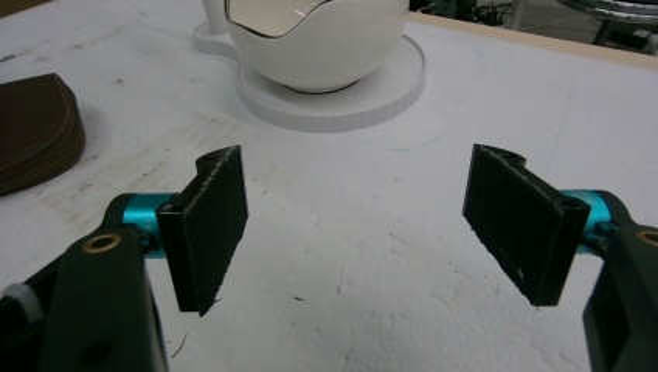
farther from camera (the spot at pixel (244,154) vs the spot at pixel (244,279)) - The spot at pixel (244,154)
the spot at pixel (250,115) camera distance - 275 mm
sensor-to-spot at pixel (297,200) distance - 211 mm
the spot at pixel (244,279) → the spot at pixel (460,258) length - 114 mm
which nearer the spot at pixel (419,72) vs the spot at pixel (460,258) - The spot at pixel (460,258)
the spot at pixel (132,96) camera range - 305 mm
